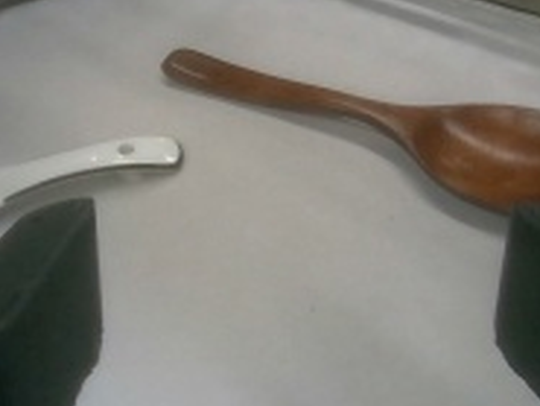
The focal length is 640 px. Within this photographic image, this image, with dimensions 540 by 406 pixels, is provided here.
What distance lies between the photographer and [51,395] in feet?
0.261

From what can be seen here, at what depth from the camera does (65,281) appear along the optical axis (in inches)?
3.27

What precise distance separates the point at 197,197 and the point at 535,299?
0.155 metres

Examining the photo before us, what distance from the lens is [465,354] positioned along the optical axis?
0.586ft

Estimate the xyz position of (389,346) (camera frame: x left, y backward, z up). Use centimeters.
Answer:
(-3.4, -18.4, -4.1)

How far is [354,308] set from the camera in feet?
0.636

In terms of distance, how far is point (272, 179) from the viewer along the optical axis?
231mm

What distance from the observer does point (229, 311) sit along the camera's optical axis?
0.202 meters

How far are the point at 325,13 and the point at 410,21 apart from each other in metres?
0.038

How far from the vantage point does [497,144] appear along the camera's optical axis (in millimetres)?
199

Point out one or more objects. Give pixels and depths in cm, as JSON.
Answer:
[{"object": "wooden spoon", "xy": [413, 121], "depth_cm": 21.8}]

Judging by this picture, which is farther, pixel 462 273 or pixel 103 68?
pixel 103 68

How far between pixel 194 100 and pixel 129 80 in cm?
3.8

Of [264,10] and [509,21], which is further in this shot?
[264,10]

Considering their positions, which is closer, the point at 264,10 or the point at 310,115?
the point at 310,115

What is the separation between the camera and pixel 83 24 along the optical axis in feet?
1.047

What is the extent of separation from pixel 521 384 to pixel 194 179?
130mm

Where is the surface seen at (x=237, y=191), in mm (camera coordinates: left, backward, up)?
(12, -231, 4)
